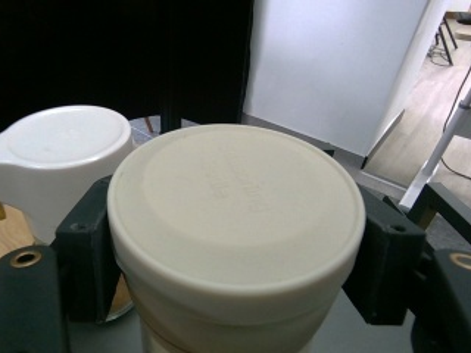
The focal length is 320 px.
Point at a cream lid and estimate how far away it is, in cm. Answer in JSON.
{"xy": [236, 209], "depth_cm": 6.9}
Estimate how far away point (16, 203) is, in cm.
13.0
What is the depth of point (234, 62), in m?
1.257
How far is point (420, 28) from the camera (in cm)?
141.6
